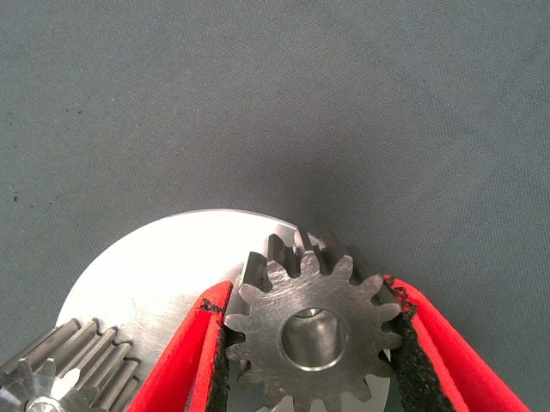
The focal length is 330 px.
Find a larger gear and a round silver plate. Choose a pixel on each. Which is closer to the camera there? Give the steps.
Larger gear: pixel (298, 305), depth ≈ 7.4 cm
Round silver plate: pixel (140, 287), depth ≈ 12.2 cm
Depths: 7.4 < 12.2
Closer to the camera: larger gear
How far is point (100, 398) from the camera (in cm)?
10.6
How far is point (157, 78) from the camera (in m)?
0.118
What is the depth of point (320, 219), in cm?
12.9
